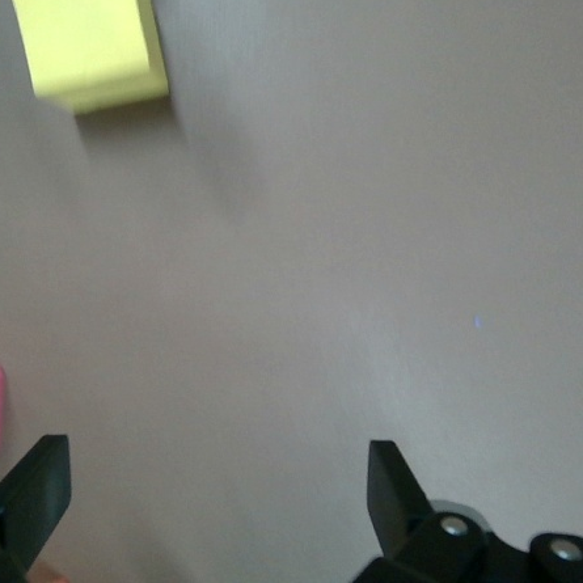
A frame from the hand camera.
Input: how far forward must the claw go to be level with the yellow block
Measure in cm.
Output: Around 11.1 centimeters.
Input: Is the yellow block to your left, gripper-wise? (yes/no)
Output: Yes.
